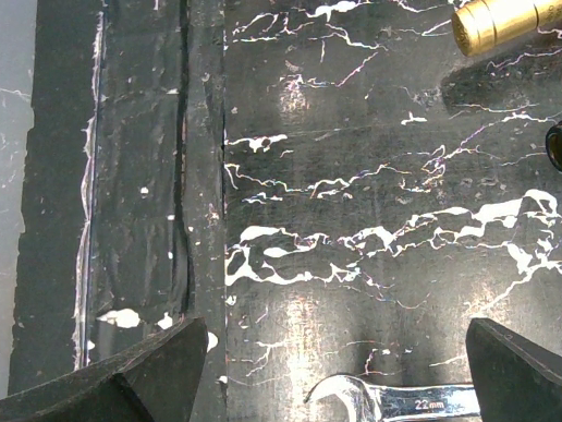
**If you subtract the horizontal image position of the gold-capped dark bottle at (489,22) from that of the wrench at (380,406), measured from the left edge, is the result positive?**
No

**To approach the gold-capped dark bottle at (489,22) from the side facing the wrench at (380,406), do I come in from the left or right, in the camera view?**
Left

